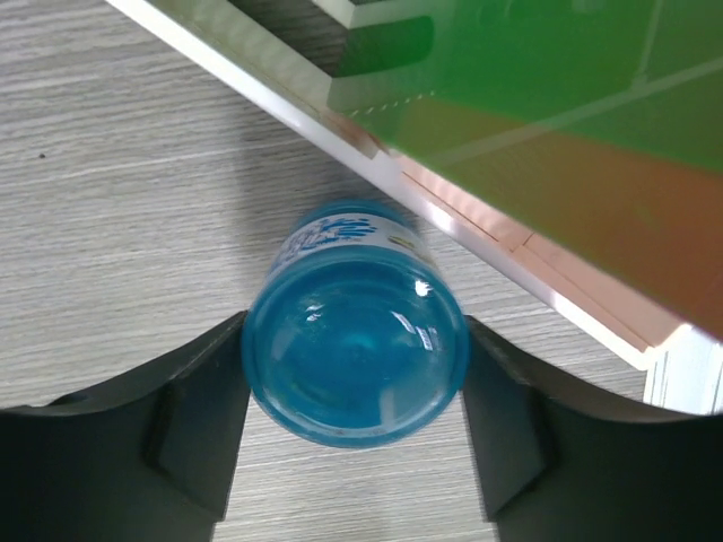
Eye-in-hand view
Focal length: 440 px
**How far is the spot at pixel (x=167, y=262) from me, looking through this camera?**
185mm

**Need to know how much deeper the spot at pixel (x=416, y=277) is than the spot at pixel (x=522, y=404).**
30mm

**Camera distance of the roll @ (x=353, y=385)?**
120mm

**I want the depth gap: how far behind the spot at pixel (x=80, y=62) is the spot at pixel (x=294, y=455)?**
69mm

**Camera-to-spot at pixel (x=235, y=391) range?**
120mm

